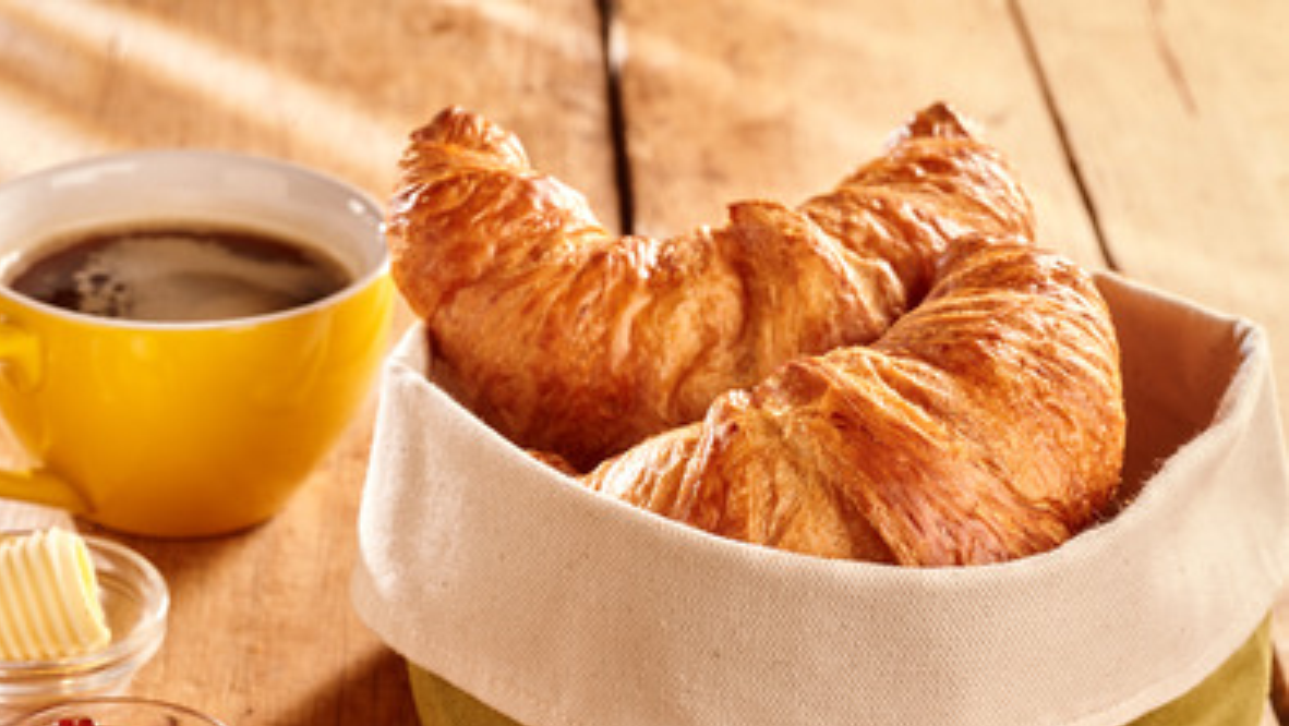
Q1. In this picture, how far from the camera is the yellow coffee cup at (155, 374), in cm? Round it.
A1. 79 cm.

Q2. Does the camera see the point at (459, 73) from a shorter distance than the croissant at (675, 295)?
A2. No.

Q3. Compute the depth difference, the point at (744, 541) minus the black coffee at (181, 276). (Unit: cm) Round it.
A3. -15 cm.

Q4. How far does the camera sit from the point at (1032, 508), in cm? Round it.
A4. 69 cm.

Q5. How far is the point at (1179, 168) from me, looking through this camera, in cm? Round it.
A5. 107 cm.

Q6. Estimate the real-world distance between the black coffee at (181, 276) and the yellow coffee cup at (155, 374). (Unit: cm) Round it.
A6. 5 cm.

